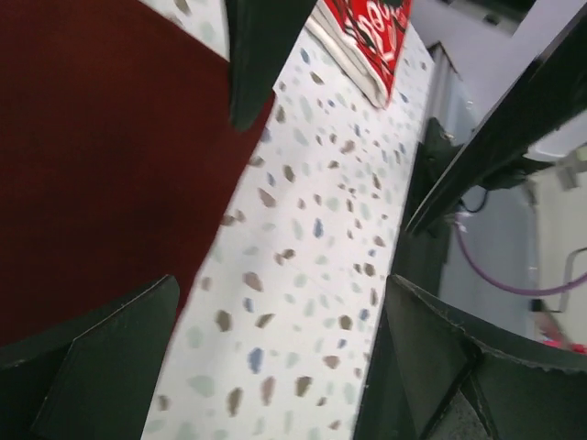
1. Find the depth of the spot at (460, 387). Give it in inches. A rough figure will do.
It's about 3 inches away.
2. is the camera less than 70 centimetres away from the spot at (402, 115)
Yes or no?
Yes
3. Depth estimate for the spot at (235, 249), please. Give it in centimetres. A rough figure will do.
Approximately 28 centimetres.
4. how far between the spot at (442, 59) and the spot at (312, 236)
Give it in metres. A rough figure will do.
About 0.53 metres, straight-line.
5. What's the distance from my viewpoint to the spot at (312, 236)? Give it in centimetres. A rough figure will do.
The depth is 34 centimetres.
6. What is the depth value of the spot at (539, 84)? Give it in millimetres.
About 91 millimetres from the camera.
